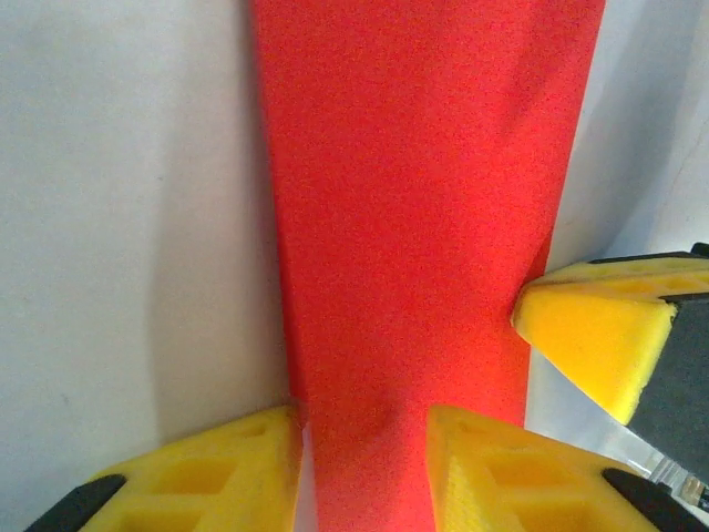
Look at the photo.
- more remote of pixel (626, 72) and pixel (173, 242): pixel (626, 72)
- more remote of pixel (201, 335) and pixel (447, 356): pixel (447, 356)
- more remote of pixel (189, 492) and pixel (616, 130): pixel (616, 130)
